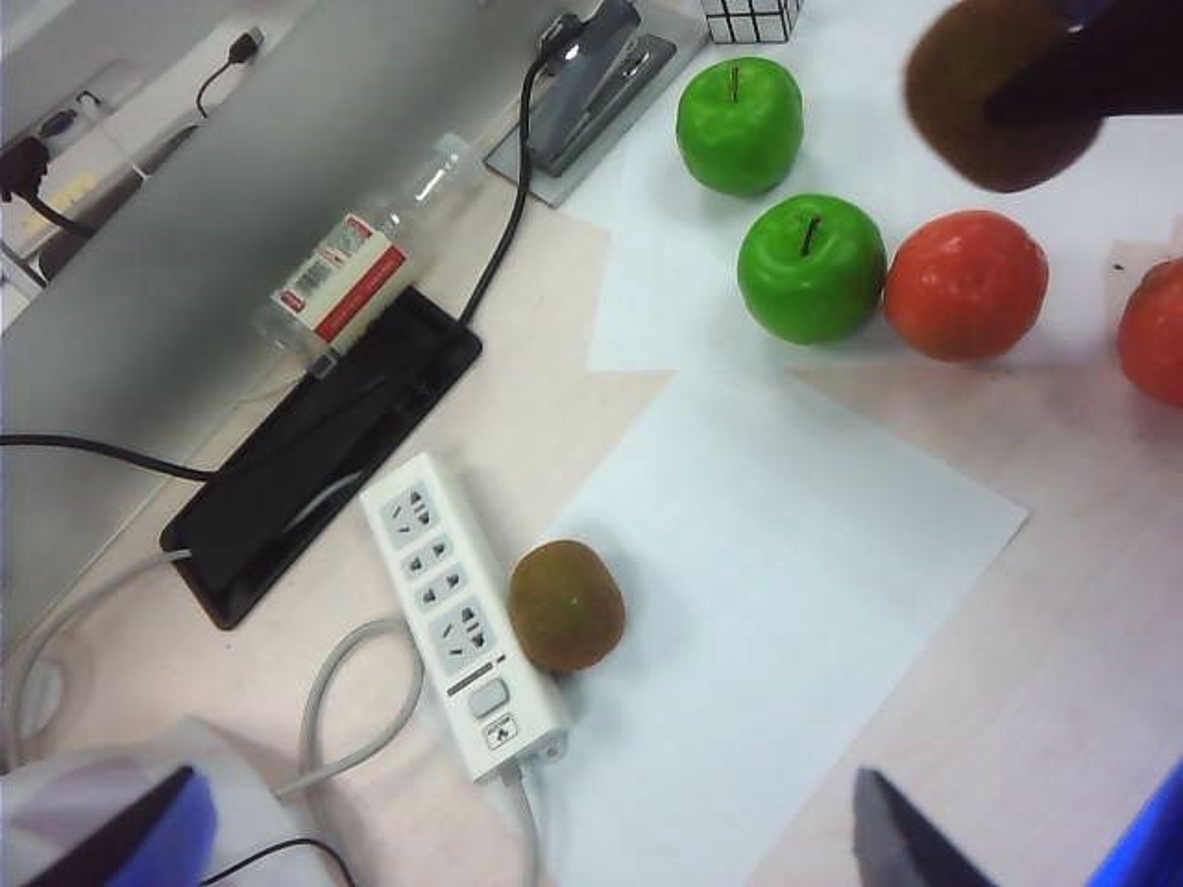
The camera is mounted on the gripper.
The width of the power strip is 0.057 meters.
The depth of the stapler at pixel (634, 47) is 0.623 meters.
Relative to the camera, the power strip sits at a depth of 0.443 meters.
